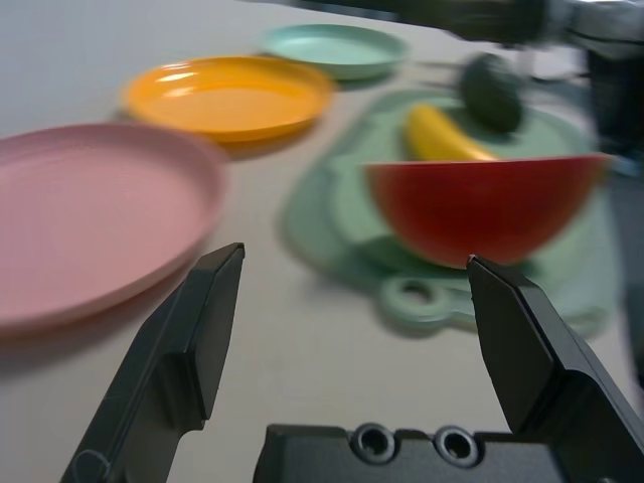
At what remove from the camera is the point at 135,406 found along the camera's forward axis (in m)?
0.068

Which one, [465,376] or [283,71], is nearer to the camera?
[465,376]

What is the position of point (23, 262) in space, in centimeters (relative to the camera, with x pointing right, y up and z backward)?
(-16.7, -1.0, -22.1)

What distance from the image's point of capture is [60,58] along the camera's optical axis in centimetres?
49.4

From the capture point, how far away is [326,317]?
210 millimetres

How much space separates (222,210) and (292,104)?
7.43 inches

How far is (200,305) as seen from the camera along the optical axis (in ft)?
0.299

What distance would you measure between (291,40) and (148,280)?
471 mm

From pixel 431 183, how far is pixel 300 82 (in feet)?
0.954

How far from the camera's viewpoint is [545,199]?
0.206 metres

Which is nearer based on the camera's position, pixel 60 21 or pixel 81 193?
pixel 81 193

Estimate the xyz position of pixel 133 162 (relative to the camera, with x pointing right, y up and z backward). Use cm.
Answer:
(-14.4, 6.2, -30.4)

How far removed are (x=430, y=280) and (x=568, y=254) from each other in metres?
0.093

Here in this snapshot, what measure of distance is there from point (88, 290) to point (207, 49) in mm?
440

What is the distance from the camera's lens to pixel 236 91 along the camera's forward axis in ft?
1.431

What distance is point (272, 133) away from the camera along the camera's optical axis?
1.114ft

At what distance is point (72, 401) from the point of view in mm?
174

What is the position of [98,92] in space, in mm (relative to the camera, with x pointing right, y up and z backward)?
(-240, 163, -424)

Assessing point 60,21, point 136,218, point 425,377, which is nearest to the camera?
point 425,377

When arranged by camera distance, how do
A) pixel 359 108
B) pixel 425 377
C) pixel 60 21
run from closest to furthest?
pixel 425 377, pixel 359 108, pixel 60 21

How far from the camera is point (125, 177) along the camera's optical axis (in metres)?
0.292

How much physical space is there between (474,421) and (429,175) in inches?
4.56

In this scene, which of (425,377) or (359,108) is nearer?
(425,377)
